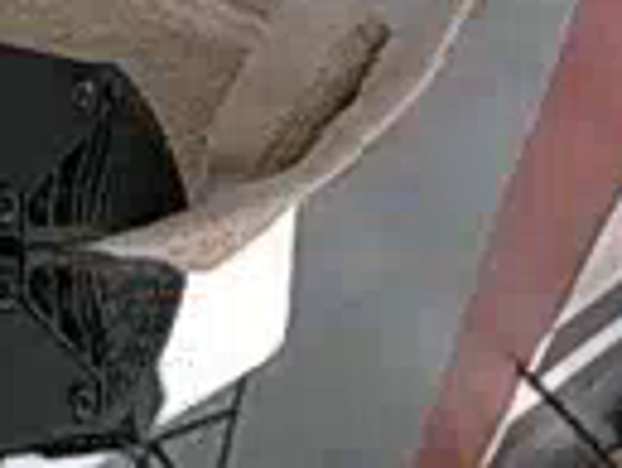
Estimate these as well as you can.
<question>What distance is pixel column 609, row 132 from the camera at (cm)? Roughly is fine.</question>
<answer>400 cm</answer>
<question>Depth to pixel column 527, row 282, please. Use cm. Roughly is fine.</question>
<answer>474 cm</answer>
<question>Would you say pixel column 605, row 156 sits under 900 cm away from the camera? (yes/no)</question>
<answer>yes</answer>
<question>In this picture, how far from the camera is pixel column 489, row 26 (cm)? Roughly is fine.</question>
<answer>278 cm</answer>
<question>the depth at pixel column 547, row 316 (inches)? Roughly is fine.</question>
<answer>212 in</answer>
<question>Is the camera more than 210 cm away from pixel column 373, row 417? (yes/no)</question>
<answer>yes</answer>
